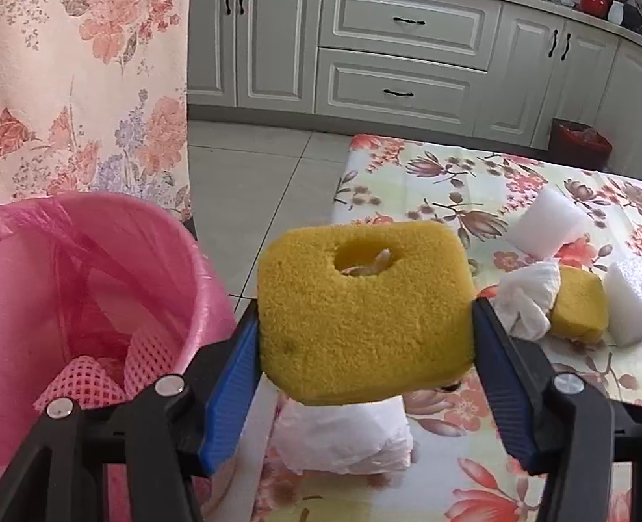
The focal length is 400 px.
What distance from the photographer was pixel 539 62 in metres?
1.36

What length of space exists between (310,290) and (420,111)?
1713 millimetres

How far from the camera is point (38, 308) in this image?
1.017 feet

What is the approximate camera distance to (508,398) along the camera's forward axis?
3.09 inches

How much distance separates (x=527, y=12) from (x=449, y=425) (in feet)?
5.43

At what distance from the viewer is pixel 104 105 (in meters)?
0.41

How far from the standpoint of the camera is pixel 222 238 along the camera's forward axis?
4.230 feet

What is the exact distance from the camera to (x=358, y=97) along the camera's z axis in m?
1.65

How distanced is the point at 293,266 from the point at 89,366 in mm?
309

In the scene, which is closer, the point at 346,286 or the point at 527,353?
the point at 527,353

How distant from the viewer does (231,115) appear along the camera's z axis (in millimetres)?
1827

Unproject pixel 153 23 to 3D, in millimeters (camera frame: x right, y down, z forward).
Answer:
(-243, -313, 446)

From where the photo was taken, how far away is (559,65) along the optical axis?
134.5 cm

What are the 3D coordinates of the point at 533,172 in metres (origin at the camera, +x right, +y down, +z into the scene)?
(0.288, -0.115, 0.480)

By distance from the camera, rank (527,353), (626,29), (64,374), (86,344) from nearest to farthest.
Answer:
(527,353) → (64,374) → (86,344) → (626,29)

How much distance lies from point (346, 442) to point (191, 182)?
1.47 meters

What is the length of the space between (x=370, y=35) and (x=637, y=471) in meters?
1.70

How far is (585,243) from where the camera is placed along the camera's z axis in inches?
14.77

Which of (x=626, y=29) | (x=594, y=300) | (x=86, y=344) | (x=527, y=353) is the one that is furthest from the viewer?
(x=626, y=29)

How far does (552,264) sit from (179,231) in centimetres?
27.7

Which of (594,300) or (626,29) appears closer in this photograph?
(594,300)

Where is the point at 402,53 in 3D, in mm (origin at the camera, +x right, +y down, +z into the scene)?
(325, -854, 1476)

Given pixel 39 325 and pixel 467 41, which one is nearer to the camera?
pixel 39 325
